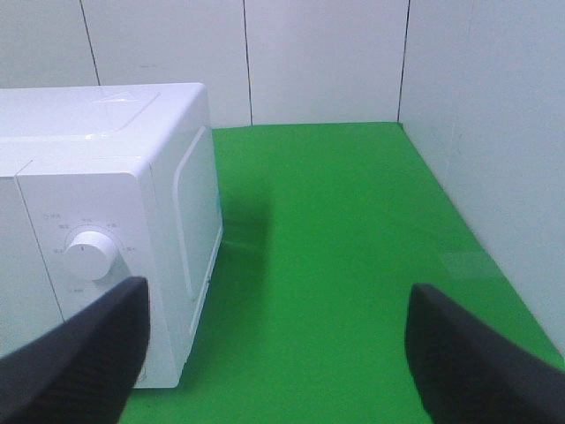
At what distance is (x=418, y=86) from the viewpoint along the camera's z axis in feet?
2.97

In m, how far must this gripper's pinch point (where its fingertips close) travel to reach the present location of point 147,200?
0.26

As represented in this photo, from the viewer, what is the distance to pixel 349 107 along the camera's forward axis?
1.06m

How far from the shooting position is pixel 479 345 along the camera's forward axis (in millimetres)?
88

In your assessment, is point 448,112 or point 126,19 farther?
point 126,19

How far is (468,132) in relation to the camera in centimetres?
68.1

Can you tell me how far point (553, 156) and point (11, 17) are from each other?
3.512 feet

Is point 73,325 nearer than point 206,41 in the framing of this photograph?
Yes

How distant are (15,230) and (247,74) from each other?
753mm

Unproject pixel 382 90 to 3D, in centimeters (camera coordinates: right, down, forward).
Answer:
(23.6, -24.7, 104.5)

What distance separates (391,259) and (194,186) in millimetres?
296

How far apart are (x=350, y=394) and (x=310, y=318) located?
10.7 centimetres

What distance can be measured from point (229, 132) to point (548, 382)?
102.6cm

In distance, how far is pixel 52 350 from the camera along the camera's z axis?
0.257 ft

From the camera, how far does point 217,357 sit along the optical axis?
482 millimetres

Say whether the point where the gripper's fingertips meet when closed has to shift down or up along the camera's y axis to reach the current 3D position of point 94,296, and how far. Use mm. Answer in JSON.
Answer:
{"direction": "down", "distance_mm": 56}

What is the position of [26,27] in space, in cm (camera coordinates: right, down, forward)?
(-56.7, -37.0, 98.4)

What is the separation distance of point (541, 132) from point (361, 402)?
0.35 meters

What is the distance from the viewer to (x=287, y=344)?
0.49 metres

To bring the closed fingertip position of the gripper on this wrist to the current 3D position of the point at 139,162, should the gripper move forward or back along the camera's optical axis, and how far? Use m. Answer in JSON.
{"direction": "forward", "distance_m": 0.228}

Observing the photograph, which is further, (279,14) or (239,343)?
(279,14)

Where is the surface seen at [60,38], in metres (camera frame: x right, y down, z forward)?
(-0.496, -0.350, 0.995)

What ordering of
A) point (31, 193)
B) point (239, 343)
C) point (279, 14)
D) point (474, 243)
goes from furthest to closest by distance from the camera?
point (279, 14)
point (474, 243)
point (239, 343)
point (31, 193)

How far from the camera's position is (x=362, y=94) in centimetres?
105.1

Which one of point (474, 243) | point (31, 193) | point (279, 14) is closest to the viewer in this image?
point (31, 193)

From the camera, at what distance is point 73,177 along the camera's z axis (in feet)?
1.09

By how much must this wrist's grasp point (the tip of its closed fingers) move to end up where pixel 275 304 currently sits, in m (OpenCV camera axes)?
(-0.009, 0.104, 0.428)
